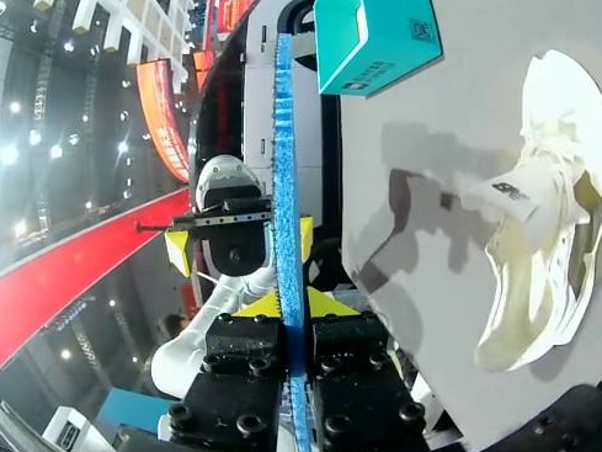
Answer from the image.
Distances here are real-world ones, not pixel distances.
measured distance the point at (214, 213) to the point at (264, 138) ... 8 ft
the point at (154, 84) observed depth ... 14 ft
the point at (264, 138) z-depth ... 8 ft
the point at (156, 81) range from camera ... 14 ft
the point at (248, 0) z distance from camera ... 14 ft
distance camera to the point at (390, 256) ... 2 ft
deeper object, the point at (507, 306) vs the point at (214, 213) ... the point at (214, 213)
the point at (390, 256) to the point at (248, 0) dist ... 21 ft
